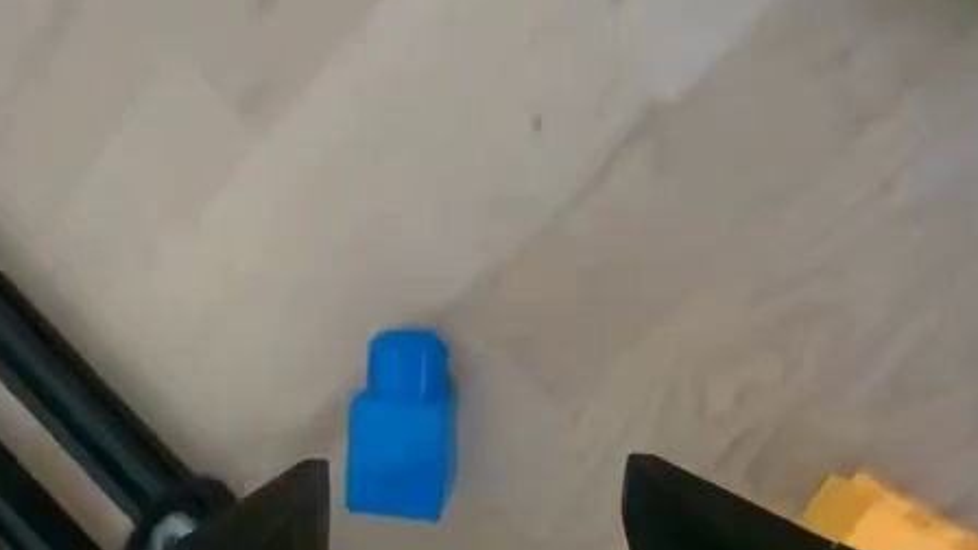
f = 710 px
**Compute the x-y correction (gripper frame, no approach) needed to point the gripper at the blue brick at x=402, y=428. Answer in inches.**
0.5 left and 1.7 down

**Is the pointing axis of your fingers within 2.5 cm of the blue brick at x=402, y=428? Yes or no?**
no

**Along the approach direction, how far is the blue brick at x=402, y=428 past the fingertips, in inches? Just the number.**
4.3

